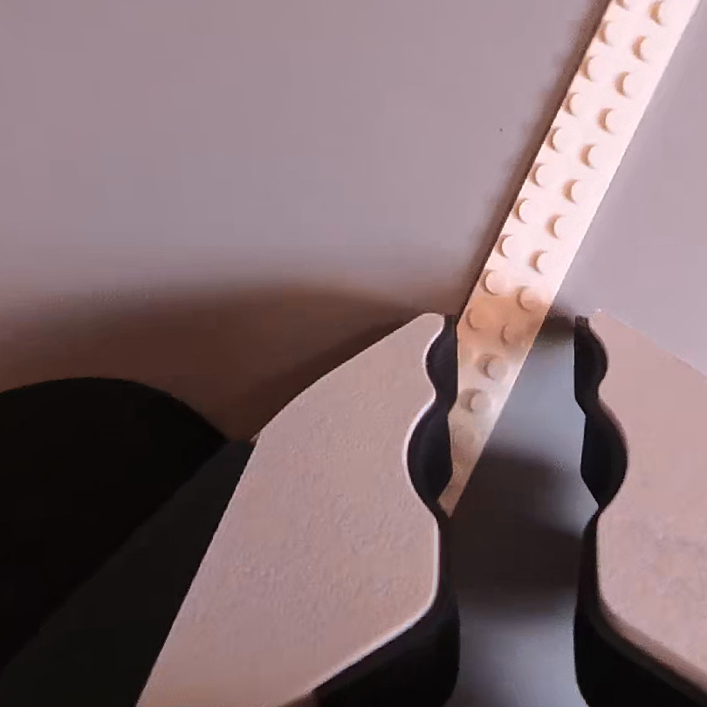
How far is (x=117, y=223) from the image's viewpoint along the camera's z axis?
174 millimetres

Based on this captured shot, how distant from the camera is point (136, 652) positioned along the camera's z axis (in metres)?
0.07

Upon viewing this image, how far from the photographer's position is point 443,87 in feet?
0.50

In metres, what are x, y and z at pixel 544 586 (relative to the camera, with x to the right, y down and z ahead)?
(0.041, 0.050, 0.144)

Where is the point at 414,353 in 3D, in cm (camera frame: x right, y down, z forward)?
(1.0, 0.0, 11.3)

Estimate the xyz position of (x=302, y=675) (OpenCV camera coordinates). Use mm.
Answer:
(-4, 30, 68)

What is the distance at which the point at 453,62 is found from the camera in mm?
151

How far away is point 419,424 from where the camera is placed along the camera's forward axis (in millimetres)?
98

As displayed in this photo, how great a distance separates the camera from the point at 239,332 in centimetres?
16.5

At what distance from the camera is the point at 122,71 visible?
0.572 ft

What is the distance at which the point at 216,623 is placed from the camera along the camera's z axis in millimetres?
75

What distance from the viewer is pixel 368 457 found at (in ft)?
0.31
